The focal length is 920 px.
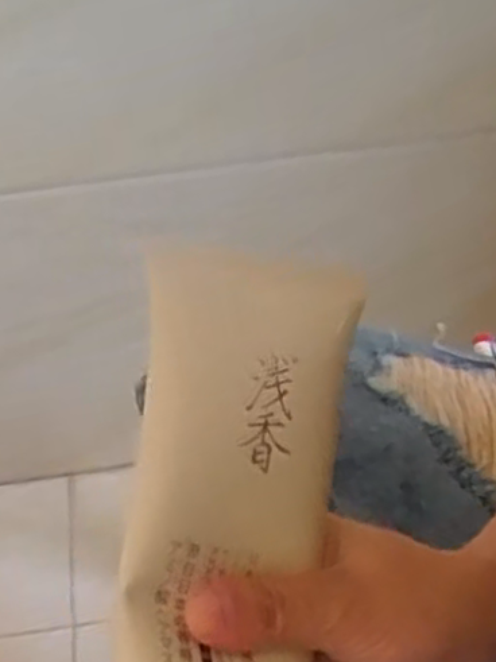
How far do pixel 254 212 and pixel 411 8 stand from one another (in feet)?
0.87

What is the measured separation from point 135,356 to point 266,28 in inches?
15.43

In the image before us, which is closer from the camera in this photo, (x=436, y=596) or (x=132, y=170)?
(x=436, y=596)

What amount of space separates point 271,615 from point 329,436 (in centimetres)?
6.1

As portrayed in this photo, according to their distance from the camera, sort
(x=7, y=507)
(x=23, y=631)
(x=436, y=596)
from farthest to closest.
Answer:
(x=7, y=507) > (x=23, y=631) > (x=436, y=596)

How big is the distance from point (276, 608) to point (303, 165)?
77.6cm

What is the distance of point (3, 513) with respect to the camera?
1110 millimetres

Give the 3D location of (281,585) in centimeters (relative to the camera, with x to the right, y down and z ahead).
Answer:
(1.0, 8.1, 29.1)

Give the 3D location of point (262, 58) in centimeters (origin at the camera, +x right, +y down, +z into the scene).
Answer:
(1.4, -28.1, 95.5)

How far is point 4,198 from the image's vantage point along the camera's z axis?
37.18 inches

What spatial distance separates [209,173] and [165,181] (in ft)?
0.16

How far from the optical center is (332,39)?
962 mm

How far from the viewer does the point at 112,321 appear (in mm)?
1042

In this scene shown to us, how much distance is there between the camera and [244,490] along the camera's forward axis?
291 mm

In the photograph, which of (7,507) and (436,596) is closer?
(436,596)

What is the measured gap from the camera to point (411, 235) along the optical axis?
1052mm

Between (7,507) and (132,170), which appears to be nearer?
(132,170)

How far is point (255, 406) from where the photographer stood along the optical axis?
29.8 cm

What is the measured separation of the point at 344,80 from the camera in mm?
989

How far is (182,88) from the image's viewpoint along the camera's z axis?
94.4 cm

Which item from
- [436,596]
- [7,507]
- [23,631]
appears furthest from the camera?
[7,507]

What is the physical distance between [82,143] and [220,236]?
0.19 meters

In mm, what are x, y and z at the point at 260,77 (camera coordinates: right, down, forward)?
(13, -263, 961)
